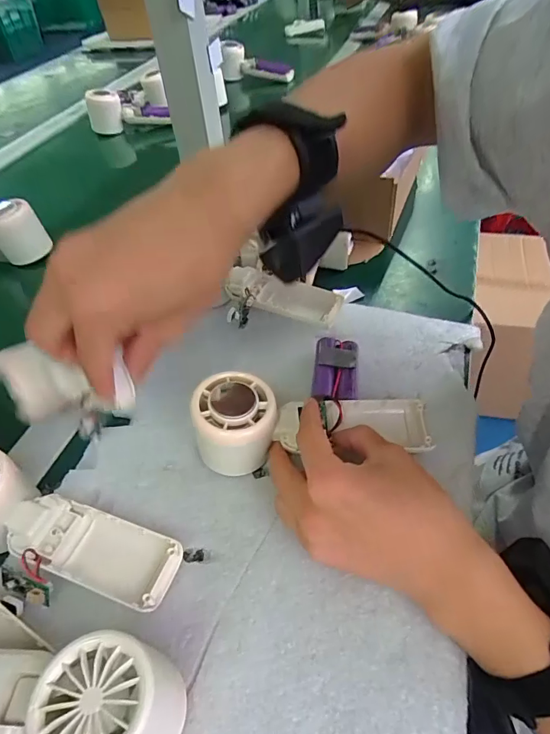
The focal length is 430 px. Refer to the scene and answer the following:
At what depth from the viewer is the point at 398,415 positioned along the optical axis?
321 mm

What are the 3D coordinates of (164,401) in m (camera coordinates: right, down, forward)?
(-0.091, 0.030, 0.357)

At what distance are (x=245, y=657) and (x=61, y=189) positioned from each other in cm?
84.6

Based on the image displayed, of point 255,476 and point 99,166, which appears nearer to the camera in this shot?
point 255,476

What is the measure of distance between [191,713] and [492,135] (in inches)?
14.57

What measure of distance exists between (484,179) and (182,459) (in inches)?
11.30

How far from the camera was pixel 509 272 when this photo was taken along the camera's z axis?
1.147 m

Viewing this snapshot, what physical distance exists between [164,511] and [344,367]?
17.2 centimetres

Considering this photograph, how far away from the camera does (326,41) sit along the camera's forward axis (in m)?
1.387

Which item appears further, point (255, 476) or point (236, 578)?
point (255, 476)

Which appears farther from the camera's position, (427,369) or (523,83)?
(427,369)

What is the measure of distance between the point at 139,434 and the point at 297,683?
0.203 metres

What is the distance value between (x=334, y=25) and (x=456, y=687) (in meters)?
1.876

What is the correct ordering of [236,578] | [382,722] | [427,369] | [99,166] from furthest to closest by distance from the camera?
[99,166]
[427,369]
[236,578]
[382,722]

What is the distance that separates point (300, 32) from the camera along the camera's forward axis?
1.288 metres

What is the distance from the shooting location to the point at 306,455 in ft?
0.810

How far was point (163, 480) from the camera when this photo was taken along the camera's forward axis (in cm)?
30.7

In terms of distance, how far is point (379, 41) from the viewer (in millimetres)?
1098

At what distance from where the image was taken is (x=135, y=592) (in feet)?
0.813

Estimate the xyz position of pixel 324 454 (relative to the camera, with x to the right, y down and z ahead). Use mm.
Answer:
(29, 51, 244)

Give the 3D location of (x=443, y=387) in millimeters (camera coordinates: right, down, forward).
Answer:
(137, 19, 349)

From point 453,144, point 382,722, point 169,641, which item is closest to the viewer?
point 382,722

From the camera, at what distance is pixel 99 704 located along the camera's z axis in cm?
17.1
